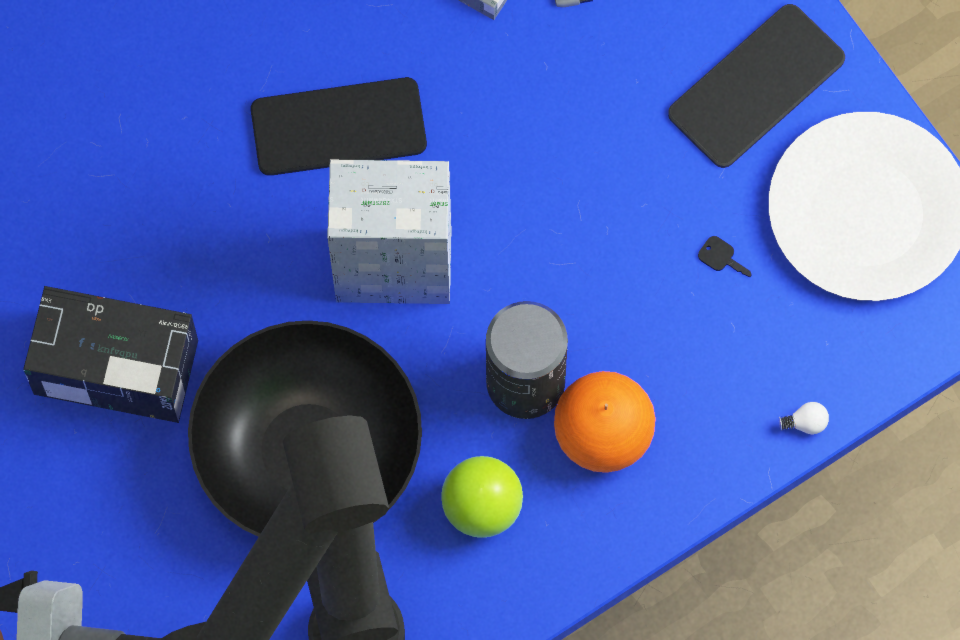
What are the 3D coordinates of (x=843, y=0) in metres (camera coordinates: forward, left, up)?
(3.908, -0.388, 0.341)

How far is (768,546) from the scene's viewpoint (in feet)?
12.22

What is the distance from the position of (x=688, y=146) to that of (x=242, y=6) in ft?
1.33

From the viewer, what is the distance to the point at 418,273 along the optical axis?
9.858 ft

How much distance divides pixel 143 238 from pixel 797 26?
589 millimetres

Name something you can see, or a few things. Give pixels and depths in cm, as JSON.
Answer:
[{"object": "ball", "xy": [482, 496], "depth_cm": 296.1}, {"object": "bowl", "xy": [290, 396], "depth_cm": 305.1}]

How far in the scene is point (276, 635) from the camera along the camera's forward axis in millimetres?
2994

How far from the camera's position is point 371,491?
2494 millimetres

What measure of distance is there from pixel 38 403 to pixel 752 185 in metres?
0.63

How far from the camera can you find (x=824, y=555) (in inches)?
146.50

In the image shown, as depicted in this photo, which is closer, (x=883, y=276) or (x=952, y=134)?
(x=883, y=276)

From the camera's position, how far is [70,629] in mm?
2667

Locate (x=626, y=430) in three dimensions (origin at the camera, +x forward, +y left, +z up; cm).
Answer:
(297.2, -11.9, -9.0)

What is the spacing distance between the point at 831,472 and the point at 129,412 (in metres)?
0.96

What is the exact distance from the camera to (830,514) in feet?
12.25

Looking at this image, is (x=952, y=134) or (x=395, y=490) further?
(x=952, y=134)

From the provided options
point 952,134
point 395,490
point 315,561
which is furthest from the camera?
point 952,134

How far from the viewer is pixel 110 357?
2.99 metres
